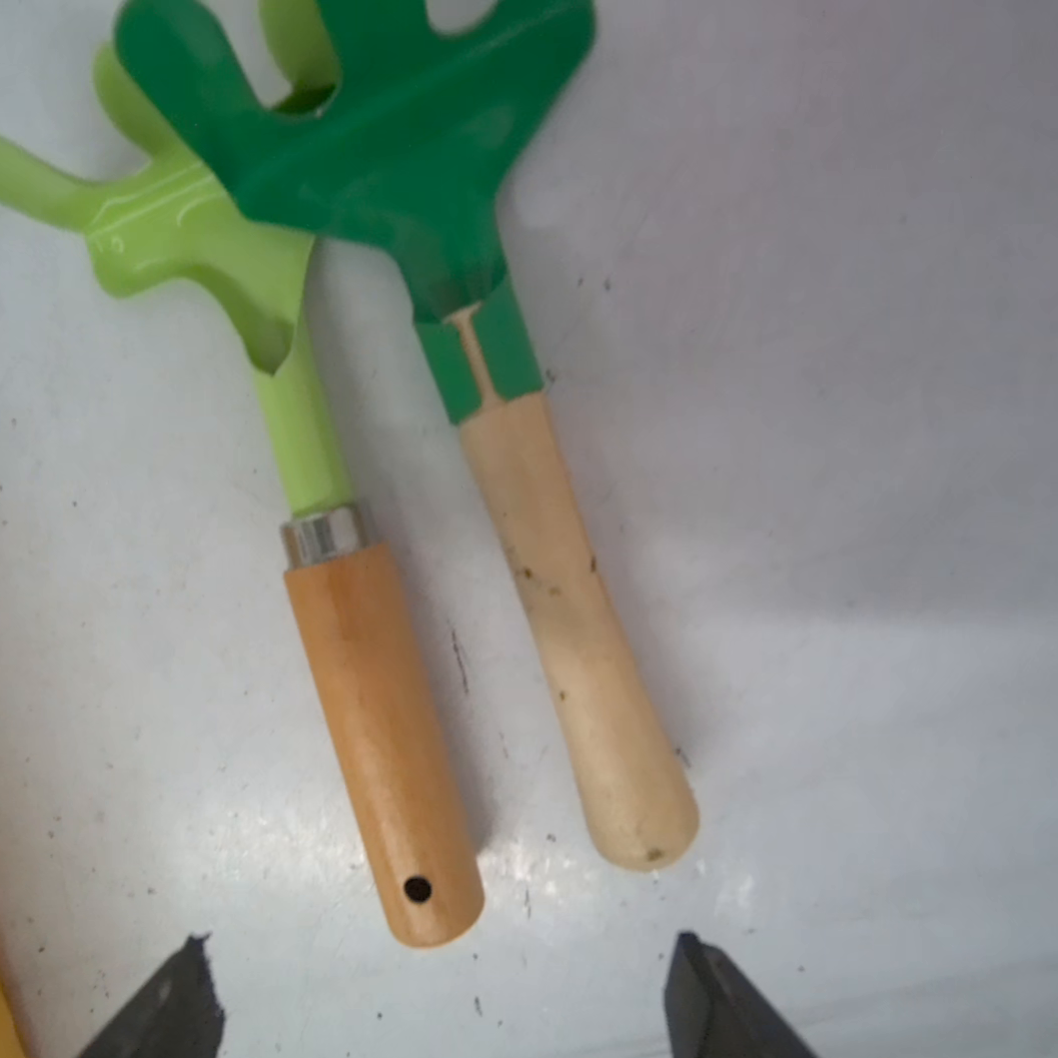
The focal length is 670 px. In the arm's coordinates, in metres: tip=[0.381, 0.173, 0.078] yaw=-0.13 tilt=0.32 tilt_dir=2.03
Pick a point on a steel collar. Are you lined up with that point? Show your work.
Steel collar: pixel (328, 536)
Spot straight below the gripper: (505, 782)
Offset right in the picture ~ -0.032 m
Offset up in the picture ~ 0.054 m
Picture right, in the arm's axes = (cos(yaw), sin(yaw)) = (cos(-0.13), sin(-0.13)) = (0.992, -0.130)
Picture up, in the arm's axes = (-sin(yaw), cos(yaw)) = (0.130, 0.992)
Move = offset right * picture right + offset up * picture up = -0.032 * (0.992, -0.130) + 0.054 * (0.130, 0.992) = (-0.025, 0.058) m
Target = tip + move = (0.381, 0.173) + (-0.025, 0.058) = (0.356, 0.231) m
Length of the move = sqrt((-0.025)**2 + 0.058**2) = 0.063 m
Lined up (within 0.02 m)? 0.063 >= 0.02, so no
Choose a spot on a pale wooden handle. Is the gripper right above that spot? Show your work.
Pale wooden handle: pixel (584, 644)
Spot straight below the gripper: (505, 782)
Offset right in the picture ~ 0.016 m
Offset up in the picture ~ 0.037 m
Picture right, in the arm's axes = (cos(yaw), sin(yaw)) = (cos(-0.13), sin(-0.13)) = (0.992, -0.130)
Picture up, in the arm's axes = (-sin(yaw), cos(yaw)) = (0.130, 0.992)
Move = offset right * picture right + offset up * picture up = 0.016 * (0.992, -0.130) + 0.037 * (0.130, 0.992) = (0.021, 0.035) m
Target = tip + move = (0.381, 0.173) + (0.021, 0.035) = (0.402, 0.208) m
Length of the move = sqrt(0.021**2 + 0.035**2) = 0.041 m
Lined up (within 0.02 m)? 0.041 >= 0.02, so no
